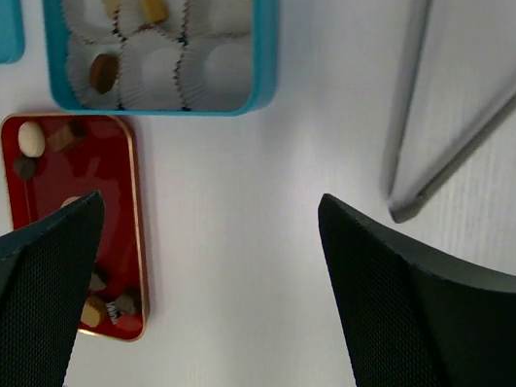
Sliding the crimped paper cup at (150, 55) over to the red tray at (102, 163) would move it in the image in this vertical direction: down.
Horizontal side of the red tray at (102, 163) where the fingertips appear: right
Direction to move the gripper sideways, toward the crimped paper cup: left.
